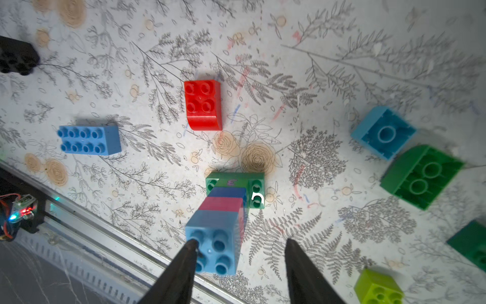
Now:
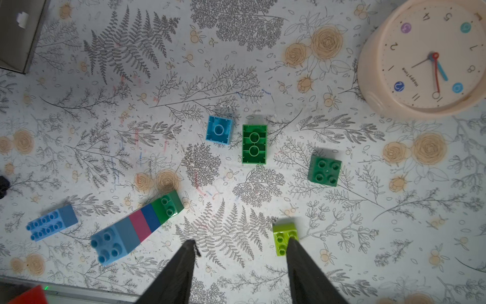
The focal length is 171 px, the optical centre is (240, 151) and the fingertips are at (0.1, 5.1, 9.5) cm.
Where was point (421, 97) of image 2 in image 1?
out of view
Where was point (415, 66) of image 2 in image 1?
out of view
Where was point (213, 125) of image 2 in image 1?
[383, 123]
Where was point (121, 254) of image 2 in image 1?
[229, 269]
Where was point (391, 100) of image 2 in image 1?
out of view
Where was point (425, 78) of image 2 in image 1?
out of view
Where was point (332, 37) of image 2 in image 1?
out of view
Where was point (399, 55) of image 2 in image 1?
out of view
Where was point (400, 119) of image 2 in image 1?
out of view
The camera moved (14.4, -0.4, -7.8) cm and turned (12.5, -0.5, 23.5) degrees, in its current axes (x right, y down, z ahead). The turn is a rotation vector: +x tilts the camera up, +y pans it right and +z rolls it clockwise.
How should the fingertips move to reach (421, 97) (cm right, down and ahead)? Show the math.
In image 1: out of view, so can't triangulate
Depth by eye ≈ 18.9 cm
Right of the camera ≈ 20.2 cm
Down from the camera ≈ -5.7 cm
From the fingertips = (right, down, depth) − fingertips = (20.2, -5.7, 18.9) − (0.1, 5.1, 9.5) = (20.1, -10.8, 9.4) cm
If I closed now, would that point be between the fingertips? no
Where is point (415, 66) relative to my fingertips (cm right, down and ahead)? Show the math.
In image 1: out of view, so can't triangulate
Depth by eye ≈ 18.8 cm
Right of the camera ≈ 19.3 cm
Down from the camera ≈ -8.8 cm
From the fingertips = (right, down, depth) − fingertips = (19.3, -8.8, 18.8) − (0.1, 5.1, 9.5) = (19.2, -13.9, 9.3) cm
If I closed now, would that point be between the fingertips? no
